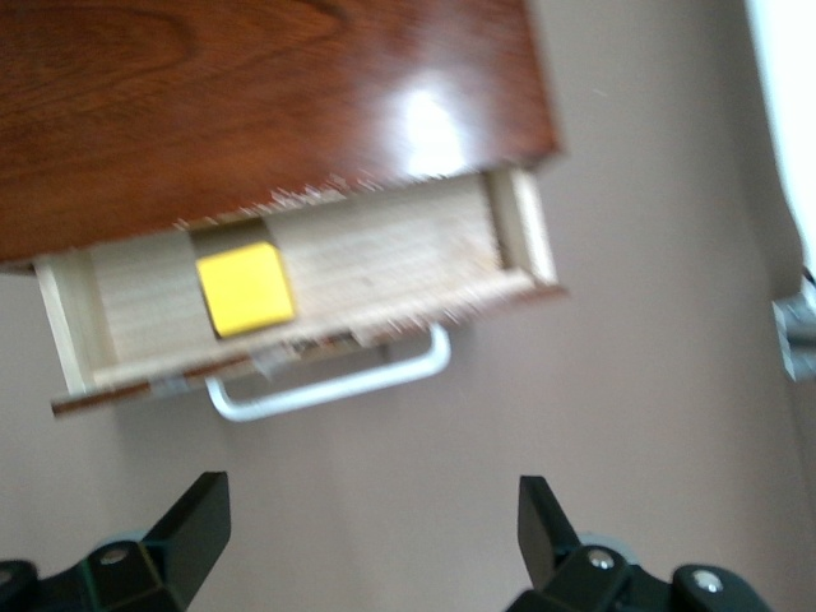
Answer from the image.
(1) If the photo were rotated 90 degrees clockwise, would the handle appear above or below the yellow block at (245, 286)?
Solution: Below
(2) Moving from the handle to the yellow block at (245, 286), does the horizontal pixel coordinate increase?
Solution: No
